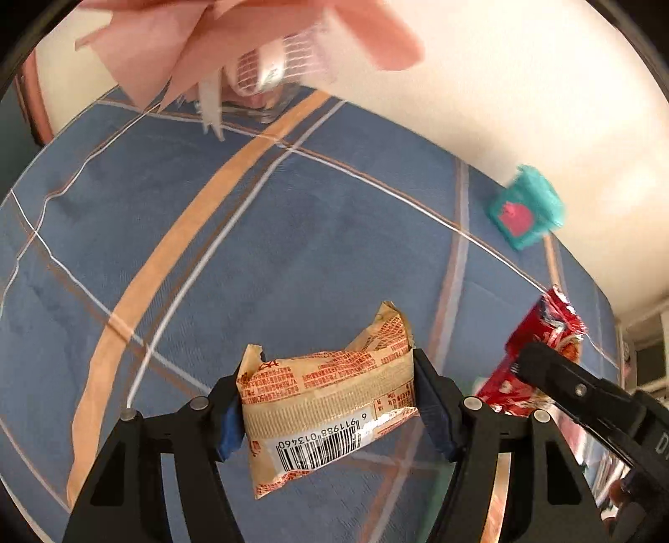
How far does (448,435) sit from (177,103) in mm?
428

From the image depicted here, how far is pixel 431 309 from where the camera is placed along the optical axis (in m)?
0.205

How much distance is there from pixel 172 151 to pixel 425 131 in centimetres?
33.2

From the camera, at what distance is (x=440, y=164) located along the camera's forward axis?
29.1cm

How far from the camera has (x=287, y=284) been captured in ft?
0.607

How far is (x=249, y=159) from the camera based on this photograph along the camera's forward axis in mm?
220

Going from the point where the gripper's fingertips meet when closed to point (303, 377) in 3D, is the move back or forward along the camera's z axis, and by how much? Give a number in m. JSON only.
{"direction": "back", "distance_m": 0.043}

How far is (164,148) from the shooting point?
207 mm

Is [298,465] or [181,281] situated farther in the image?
[181,281]

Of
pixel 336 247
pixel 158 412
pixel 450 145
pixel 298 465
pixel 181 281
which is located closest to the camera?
pixel 298 465

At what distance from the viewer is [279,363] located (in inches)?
3.61

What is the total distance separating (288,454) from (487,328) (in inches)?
8.41

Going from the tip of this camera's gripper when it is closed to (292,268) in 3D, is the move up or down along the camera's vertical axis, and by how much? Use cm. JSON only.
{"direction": "up", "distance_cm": 4.8}

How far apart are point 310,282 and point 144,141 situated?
26.5 centimetres

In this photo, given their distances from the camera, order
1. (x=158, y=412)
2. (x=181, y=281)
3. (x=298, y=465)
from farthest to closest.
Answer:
(x=181, y=281) → (x=158, y=412) → (x=298, y=465)

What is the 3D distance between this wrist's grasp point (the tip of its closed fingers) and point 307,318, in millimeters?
54

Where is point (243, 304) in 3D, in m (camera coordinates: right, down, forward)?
(-0.062, 0.013, 0.173)

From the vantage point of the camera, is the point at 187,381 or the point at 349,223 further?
the point at 349,223

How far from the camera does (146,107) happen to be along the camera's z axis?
229mm

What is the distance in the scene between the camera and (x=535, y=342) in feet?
0.282

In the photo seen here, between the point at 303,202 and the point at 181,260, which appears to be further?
the point at 303,202

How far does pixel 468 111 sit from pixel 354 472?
1.384ft

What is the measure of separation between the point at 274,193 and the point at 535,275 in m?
0.332

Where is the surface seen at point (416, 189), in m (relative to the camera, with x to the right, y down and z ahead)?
(0.090, -0.104, 0.255)

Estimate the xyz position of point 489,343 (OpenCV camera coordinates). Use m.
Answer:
(0.148, 0.054, 0.207)

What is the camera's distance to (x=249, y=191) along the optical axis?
0.207 meters

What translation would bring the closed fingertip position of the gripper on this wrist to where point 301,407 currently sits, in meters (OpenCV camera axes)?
(-0.011, 0.007, -0.050)
